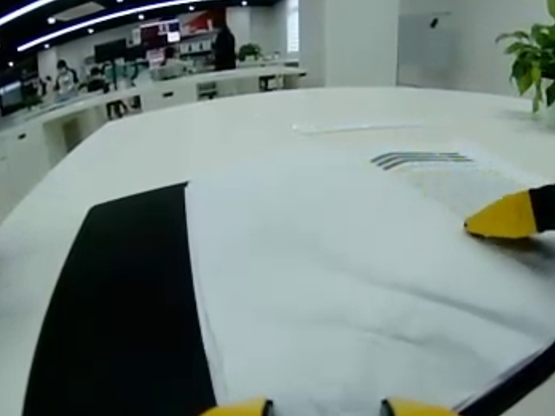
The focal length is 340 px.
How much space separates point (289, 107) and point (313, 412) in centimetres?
68.8

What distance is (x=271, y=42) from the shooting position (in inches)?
266.48

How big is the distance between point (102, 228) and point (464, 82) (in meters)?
3.283

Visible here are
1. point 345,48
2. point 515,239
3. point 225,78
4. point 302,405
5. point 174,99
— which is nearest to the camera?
point 302,405

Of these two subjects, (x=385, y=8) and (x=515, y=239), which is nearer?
(x=515, y=239)

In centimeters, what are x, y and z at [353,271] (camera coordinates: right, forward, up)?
(4.2, 18.3, -3.6)

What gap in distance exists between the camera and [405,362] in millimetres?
123

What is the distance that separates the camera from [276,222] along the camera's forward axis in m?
0.246

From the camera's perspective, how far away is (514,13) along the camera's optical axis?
1.938 meters

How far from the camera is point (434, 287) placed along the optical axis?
16.0cm

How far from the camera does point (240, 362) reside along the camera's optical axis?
13.7 cm

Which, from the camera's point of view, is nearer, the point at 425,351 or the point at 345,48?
the point at 425,351

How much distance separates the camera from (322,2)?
7.904 feet

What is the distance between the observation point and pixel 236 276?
194 mm

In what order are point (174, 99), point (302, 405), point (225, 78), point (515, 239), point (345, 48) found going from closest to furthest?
point (302, 405)
point (515, 239)
point (174, 99)
point (225, 78)
point (345, 48)

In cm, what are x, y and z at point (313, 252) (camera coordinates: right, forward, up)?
(2.2, 20.5, -2.7)

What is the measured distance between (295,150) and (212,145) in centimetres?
13.3

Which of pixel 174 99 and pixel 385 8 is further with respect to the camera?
pixel 385 8

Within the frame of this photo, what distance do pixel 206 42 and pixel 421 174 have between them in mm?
4936

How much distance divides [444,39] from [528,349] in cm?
344.5

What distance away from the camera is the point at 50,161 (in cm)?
203.0

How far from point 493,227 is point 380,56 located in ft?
9.888

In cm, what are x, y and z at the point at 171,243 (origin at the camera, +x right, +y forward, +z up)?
(-7.9, 24.0, -2.4)
